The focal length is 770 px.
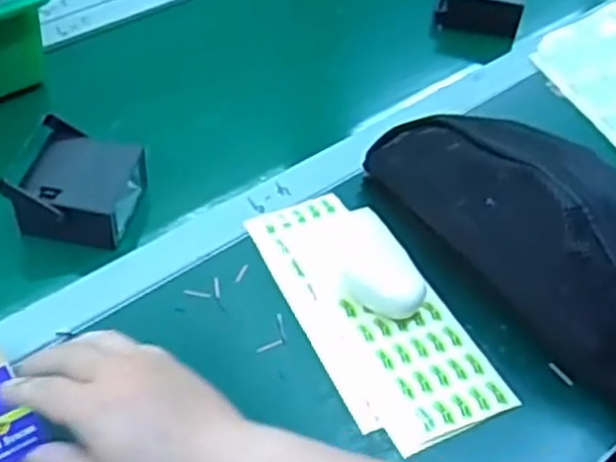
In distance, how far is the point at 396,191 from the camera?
2.070ft

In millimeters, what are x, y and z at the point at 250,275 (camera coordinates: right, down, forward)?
(-44, 35, 584)

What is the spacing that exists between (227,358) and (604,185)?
0.285 meters

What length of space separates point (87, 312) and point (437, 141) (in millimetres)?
295

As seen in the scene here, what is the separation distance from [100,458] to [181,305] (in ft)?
0.652

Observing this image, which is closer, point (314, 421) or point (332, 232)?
point (314, 421)

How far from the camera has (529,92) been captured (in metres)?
0.799

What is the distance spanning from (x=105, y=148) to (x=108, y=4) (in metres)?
0.309

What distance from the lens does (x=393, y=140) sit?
0.651 meters

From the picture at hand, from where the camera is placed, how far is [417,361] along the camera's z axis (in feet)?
1.754

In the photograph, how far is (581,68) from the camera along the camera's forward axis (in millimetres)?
841

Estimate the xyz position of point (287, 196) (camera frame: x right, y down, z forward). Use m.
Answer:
(-0.018, -0.028, 0.653)

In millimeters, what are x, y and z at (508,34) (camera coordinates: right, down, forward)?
(216, -212, 875)

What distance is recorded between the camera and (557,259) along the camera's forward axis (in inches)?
20.52

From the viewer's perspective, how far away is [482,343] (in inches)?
21.86

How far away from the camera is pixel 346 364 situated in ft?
1.743

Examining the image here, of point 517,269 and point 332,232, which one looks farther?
point 332,232

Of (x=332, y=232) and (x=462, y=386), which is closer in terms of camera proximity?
(x=462, y=386)

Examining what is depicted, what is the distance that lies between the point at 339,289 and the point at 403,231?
0.272 ft

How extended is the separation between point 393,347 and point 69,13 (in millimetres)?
549

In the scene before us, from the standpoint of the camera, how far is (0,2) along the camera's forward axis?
66.5 centimetres
